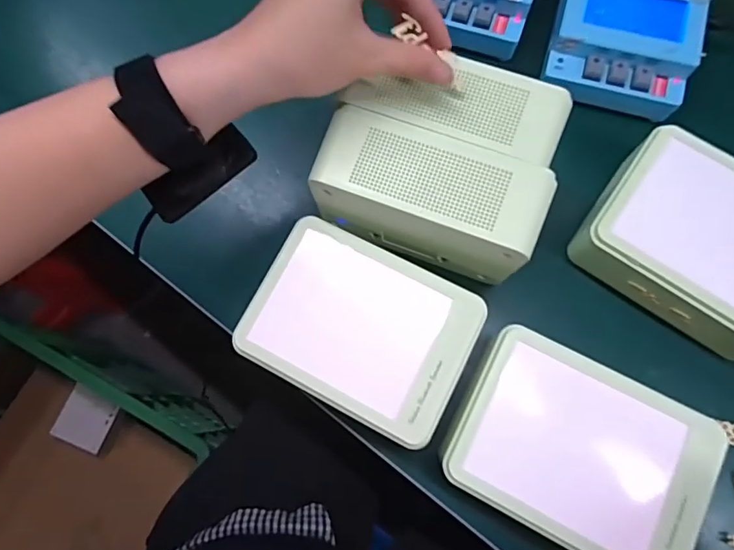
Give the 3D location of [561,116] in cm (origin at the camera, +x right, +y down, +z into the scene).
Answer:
(11.7, -9.6, 30.1)

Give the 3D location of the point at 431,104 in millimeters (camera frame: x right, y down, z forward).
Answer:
(39, -104, 300)

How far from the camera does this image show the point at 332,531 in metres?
0.48

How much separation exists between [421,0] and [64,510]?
96.7cm

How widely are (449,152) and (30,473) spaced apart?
939 millimetres

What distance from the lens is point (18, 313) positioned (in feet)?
3.04

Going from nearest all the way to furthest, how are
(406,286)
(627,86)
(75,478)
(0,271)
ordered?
(0,271) → (406,286) → (627,86) → (75,478)

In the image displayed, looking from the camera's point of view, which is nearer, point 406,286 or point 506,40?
point 406,286

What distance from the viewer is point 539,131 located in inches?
11.62

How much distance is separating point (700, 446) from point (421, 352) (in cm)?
16.7

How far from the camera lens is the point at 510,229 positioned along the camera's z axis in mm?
283

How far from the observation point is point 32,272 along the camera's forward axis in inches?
36.52

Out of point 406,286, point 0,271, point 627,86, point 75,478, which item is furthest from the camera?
point 75,478

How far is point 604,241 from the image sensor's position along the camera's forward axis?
0.33 metres

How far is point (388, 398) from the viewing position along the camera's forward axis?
31.5 cm

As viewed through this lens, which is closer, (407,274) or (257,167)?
(407,274)

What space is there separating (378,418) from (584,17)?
0.33m

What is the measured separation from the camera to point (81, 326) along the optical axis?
40.42 inches

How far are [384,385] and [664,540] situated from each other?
0.573ft

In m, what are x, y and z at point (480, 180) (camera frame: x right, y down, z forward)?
(0.066, -0.055, 0.289)

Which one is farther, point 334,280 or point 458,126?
point 334,280

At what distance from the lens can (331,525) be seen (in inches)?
18.96
